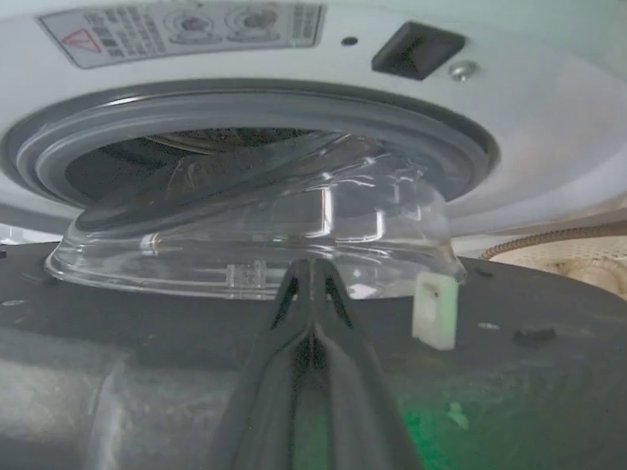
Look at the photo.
### Report the depth value at the point at x=31, y=55.
The point at x=31, y=55 appears at a camera distance of 10.8 centimeters.

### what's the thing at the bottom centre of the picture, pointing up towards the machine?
a dark gripper

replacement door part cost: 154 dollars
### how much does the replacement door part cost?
154 dollars

### what depth is the warning label seen at x=181, y=25 at
The warning label seen at x=181, y=25 sits 9.9 centimeters from the camera.

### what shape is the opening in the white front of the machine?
round

### Is it the case that the point at x=212, y=21 is closer to the camera than the point at x=390, y=70? Reply YES or NO.
YES.

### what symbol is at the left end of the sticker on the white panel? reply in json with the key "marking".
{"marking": "red warning triangle"}

